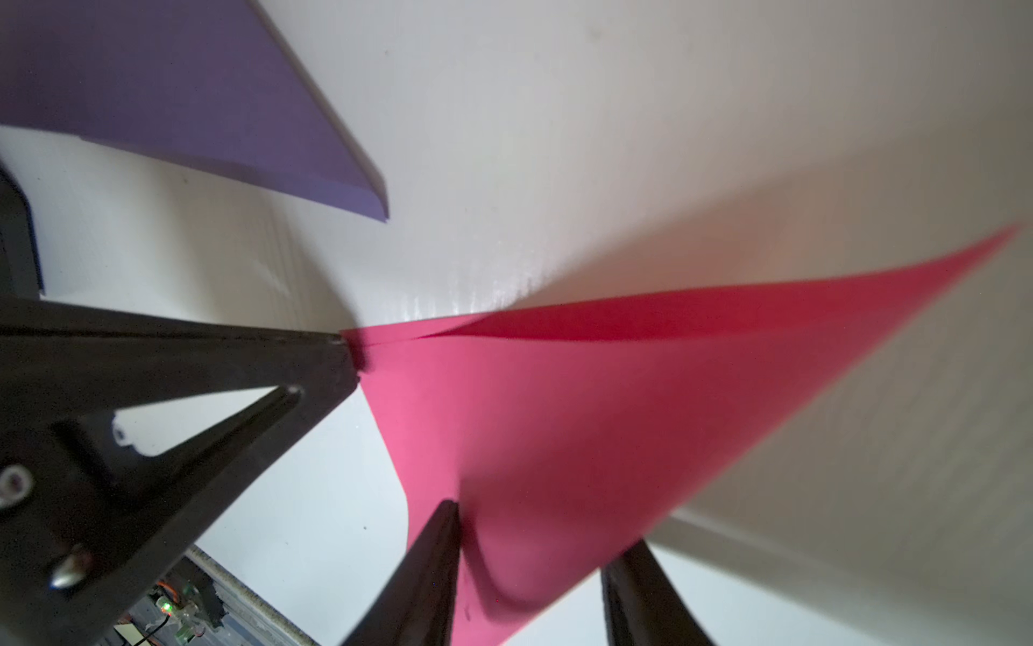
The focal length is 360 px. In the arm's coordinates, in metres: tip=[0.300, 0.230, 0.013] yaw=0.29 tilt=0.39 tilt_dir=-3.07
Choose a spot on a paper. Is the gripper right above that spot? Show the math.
Paper: at (174, 82)
Where the gripper would land: (525, 523)
Gap right in the image ≈ -0.083 m
Gap up in the image ≈ 0.098 m
Image right, in the arm's axes = (cos(yaw), sin(yaw)) = (cos(0.29), sin(0.29)) = (0.958, 0.286)
Image up, in the arm's axes = (-sin(yaw), cos(yaw)) = (-0.286, 0.958)
Move = gap right × image right + gap up × image up = -0.083 × (0.958, 0.286) + 0.098 × (-0.286, 0.958) = (-0.108, 0.070) m
Goal = tip + move = (0.300, 0.230) + (-0.108, 0.070) = (0.192, 0.300) m
Distance to move = √((-0.108)² + 0.070²) = 0.129 m
Lined up (within 0.02 m)? 0.129 ≥ 0.02, so no
